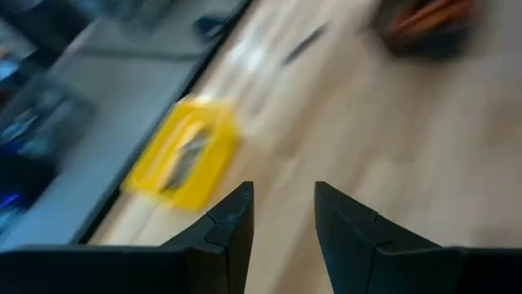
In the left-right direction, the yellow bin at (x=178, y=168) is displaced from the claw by 14.0 centimeters to the left.
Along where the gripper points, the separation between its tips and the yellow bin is 27.1 centimeters.
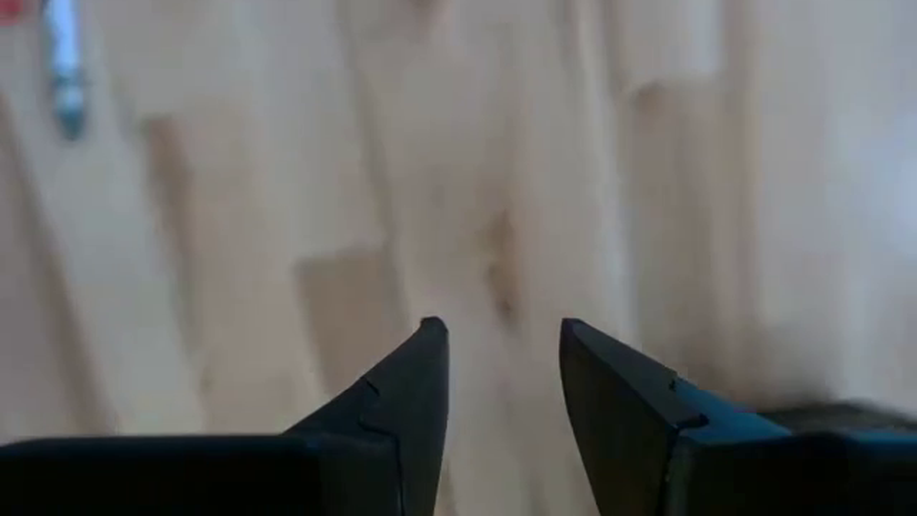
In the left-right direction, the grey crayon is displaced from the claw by 15.2 centimeters to the left.
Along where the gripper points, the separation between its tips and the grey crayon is 7.9 centimeters.
